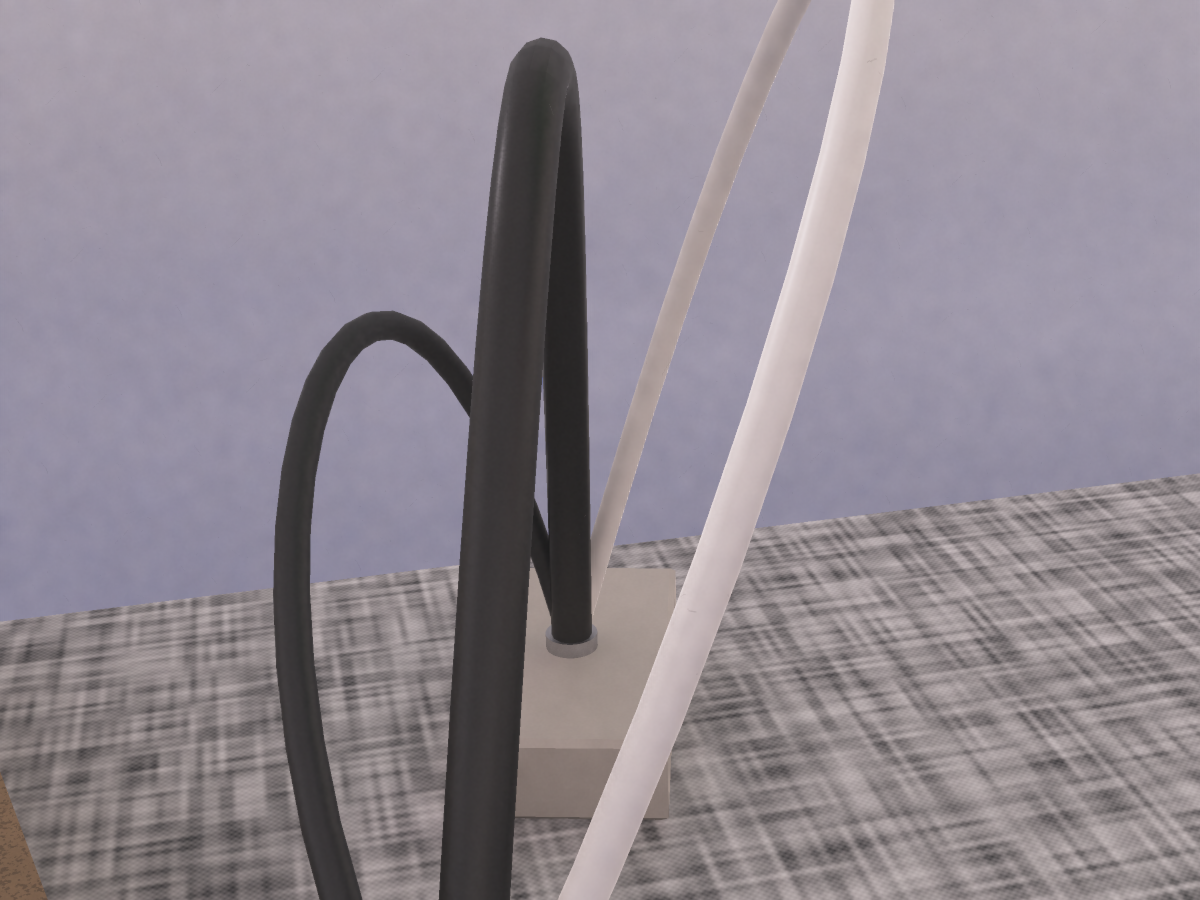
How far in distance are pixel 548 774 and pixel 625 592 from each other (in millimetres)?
98

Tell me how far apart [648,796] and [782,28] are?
0.225 meters

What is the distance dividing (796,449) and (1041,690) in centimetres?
43.4

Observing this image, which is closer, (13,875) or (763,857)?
(13,875)

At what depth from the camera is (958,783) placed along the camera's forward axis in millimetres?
518

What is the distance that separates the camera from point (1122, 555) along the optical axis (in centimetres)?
65.8

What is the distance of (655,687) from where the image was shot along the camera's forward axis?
0.271m

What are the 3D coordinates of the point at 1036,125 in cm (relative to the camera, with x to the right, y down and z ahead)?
(24.8, -18.4, 94.7)

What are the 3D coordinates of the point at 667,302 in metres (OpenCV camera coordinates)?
(0.020, -0.044, 0.497)

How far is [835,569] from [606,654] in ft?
0.479

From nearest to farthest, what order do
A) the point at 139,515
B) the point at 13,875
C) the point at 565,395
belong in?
the point at 13,875 → the point at 565,395 → the point at 139,515

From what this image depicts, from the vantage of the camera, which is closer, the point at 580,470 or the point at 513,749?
the point at 513,749

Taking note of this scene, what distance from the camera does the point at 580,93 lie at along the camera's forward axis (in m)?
0.883

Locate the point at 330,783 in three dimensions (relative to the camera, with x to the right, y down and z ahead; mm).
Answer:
(-52, 64, 322)

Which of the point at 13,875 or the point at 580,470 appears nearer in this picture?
the point at 13,875

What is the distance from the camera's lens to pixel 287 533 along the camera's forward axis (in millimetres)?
350

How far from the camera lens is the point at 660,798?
49.9 cm

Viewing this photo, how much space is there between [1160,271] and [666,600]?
551mm

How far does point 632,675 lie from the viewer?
1.734 ft

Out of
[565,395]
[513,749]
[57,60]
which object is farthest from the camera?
[57,60]

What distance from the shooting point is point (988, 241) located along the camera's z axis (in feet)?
3.174

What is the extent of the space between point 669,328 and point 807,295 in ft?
0.748

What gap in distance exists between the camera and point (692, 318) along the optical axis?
3.102 feet
